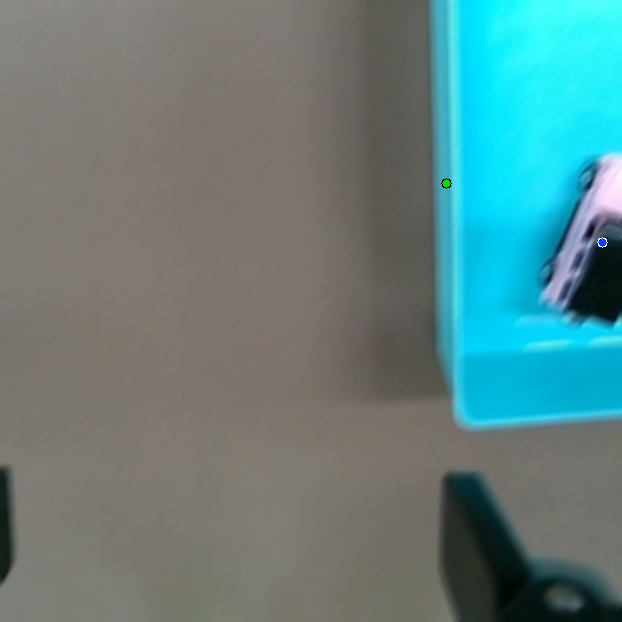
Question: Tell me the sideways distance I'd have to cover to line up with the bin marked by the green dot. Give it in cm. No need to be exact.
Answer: 13 to the right

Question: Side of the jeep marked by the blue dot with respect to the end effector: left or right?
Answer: right

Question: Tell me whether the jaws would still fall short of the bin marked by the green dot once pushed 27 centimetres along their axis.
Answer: Yes

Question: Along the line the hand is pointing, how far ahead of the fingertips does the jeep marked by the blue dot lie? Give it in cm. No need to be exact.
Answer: 37

